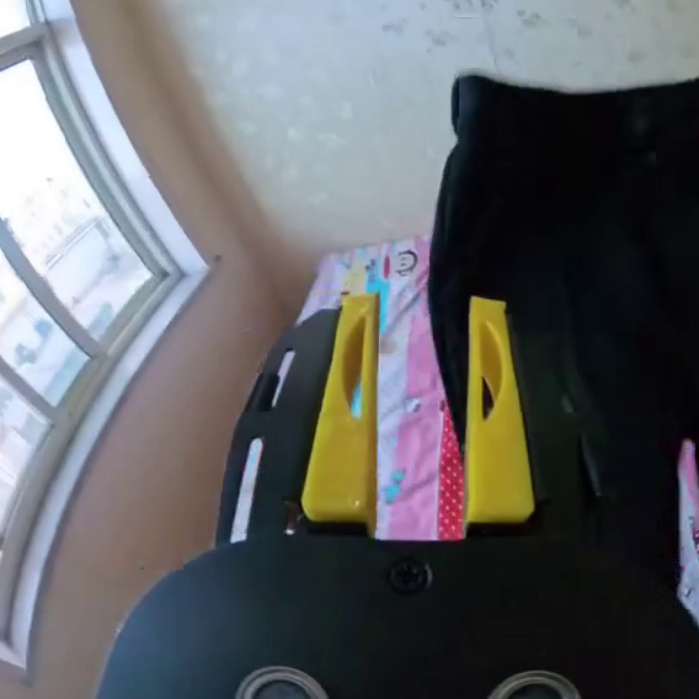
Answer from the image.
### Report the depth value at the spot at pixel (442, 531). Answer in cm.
57.5 cm

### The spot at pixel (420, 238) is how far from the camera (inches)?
46.3 in

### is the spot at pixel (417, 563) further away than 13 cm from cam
No

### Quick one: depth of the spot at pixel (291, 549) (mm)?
57 mm

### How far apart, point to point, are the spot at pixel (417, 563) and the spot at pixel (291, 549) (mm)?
22 mm

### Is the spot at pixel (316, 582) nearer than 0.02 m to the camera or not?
No

